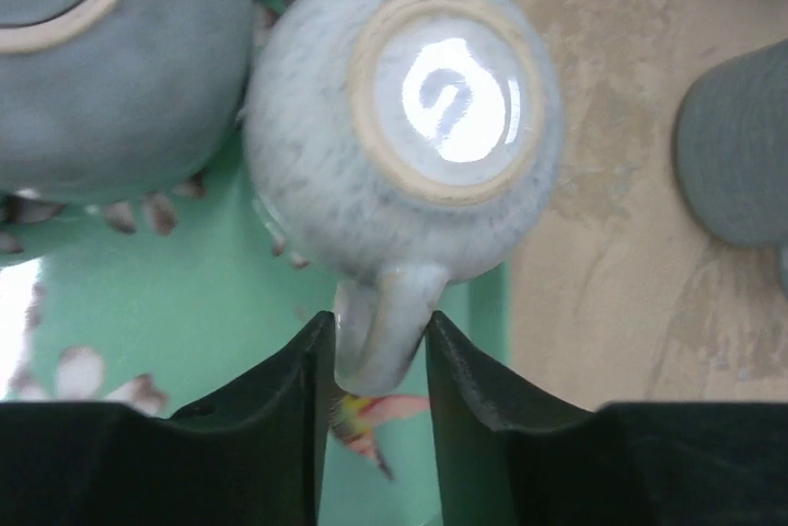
> Is the horizontal gap from the black mug at [756, 130] to the right edge bigger than half the image width?
no
> From the camera's view, does the black mug at [756, 130] add to the count of things on the gripper's right side?
yes
